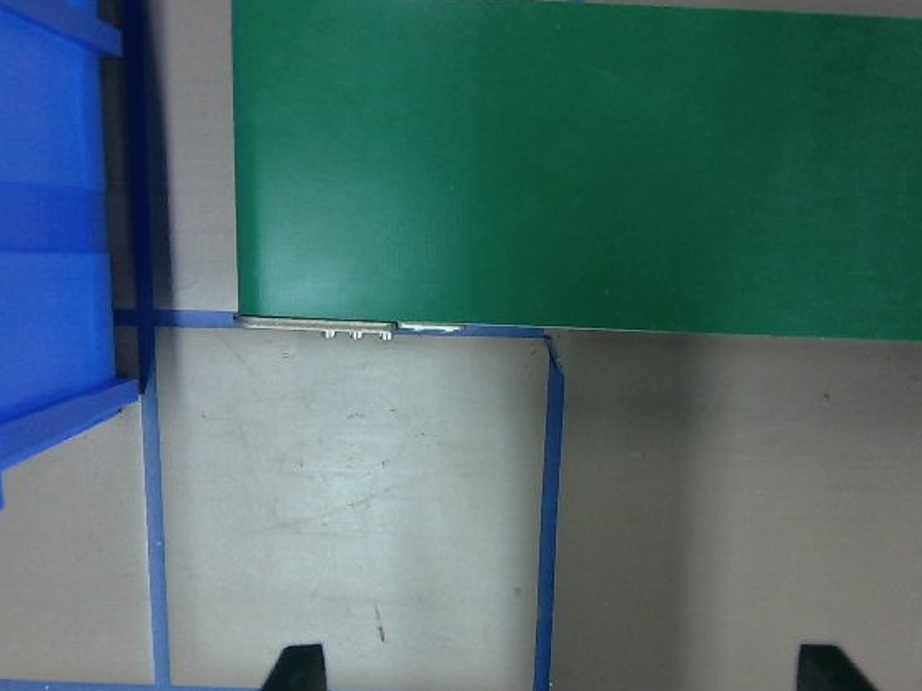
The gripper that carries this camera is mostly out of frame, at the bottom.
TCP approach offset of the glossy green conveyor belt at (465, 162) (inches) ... 8.9
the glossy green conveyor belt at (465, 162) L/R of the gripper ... left
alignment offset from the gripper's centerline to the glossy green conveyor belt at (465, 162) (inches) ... 1.4 left, 5.4 up
